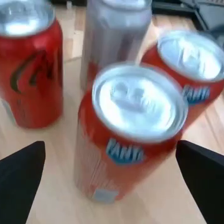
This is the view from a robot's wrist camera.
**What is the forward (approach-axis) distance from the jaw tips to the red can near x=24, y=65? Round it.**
About 0.06m.

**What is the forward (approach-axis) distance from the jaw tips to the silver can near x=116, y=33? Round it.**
About 0.10m.

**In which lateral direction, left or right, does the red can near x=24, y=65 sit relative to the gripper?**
Left.

